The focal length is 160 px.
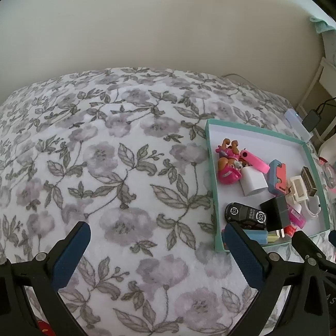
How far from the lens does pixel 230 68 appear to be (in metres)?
0.463

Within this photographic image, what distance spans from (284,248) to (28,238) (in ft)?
1.489

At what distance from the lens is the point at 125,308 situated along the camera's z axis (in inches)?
5.77

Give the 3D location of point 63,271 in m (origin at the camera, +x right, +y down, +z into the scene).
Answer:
(-0.054, 0.053, 0.056)

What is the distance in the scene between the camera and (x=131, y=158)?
0.891 ft

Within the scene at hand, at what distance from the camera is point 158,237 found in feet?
0.680

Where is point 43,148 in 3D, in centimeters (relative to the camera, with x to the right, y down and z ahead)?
(-27.1, -4.9, 27.0)

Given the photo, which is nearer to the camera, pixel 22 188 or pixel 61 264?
pixel 61 264

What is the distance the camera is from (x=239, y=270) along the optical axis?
18.5cm

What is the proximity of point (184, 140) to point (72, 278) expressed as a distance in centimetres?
30.5

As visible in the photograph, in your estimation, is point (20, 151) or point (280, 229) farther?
point (20, 151)

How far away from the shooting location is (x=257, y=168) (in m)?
0.237

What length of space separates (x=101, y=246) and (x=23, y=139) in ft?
1.164

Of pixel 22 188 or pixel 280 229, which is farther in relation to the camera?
pixel 22 188

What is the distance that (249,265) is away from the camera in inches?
2.68

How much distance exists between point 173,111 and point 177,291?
0.341m

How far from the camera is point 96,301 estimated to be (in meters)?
0.145

